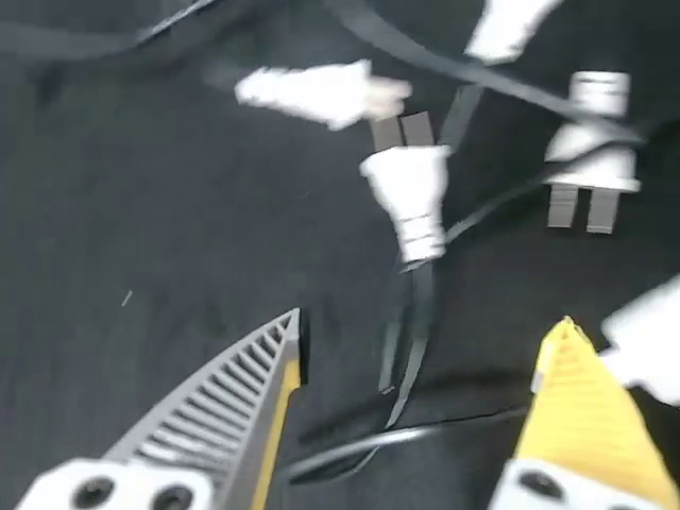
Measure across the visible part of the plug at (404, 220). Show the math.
True size ≈ 4.4 cm
Edges: (404, 147), (404, 261)
Size in the image = 261 - 147 = 114 px
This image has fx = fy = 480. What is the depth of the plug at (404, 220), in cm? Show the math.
Distance = focal length × true size / size in the image = 480 × 4.4 / 114 = 18.5 cm
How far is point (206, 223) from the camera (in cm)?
20.4
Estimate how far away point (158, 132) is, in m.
0.204
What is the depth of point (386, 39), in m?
0.181
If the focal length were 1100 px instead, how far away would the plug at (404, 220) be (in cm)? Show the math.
Distance = focal length × true size / size in the image = 1100 × 4.4 / 114 = 42.5 cm
